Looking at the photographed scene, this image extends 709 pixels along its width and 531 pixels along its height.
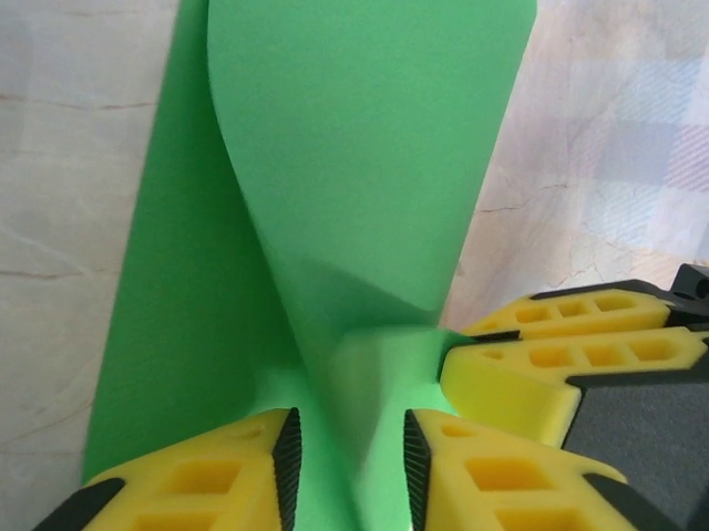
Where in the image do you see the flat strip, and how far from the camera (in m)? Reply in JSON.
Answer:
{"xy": [167, 276], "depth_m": 0.075}

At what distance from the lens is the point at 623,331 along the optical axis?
0.12 metres

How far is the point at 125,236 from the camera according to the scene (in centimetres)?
6.8

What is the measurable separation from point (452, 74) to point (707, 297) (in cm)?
11.0

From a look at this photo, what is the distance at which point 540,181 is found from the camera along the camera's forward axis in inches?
6.56

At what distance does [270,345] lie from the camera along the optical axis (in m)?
0.10

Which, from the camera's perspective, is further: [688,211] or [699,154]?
[688,211]

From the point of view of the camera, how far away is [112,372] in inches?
2.87

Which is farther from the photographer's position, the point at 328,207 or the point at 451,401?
the point at 451,401

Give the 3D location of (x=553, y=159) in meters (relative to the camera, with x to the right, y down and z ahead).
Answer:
(0.080, -0.042, 0.169)

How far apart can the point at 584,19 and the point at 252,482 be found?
180mm

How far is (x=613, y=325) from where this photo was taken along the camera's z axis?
122 millimetres

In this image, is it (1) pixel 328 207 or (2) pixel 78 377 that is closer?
(2) pixel 78 377

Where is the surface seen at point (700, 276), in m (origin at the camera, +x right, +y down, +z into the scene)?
(0.116, 0.003, 0.141)

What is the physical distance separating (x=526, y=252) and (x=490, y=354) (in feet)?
0.23

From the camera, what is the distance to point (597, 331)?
0.12m

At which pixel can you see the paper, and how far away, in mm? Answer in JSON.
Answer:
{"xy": [352, 444], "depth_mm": 115}

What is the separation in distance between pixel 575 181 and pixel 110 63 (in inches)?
7.38

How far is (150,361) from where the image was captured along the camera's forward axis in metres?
0.08
